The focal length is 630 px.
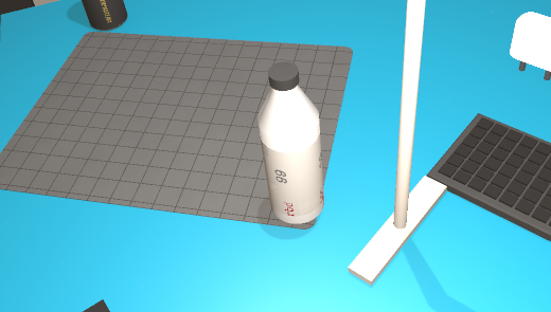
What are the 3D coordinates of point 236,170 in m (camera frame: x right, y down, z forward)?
(-0.050, 0.019, 0.813)

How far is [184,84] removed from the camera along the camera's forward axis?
94.1 cm

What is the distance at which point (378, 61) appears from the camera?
3.071 ft

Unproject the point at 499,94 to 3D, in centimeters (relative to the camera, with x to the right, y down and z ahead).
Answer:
(30.5, -8.4, 86.5)

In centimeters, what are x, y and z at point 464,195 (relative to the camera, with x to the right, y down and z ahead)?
(22.0, 4.5, 74.4)

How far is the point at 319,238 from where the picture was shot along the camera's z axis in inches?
28.83

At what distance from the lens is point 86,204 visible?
79.9cm

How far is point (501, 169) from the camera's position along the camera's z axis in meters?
0.755

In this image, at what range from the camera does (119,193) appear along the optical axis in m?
0.806

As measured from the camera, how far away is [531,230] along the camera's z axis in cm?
70.8

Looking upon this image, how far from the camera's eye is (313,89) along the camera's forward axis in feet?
2.974

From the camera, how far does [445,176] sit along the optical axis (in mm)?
760
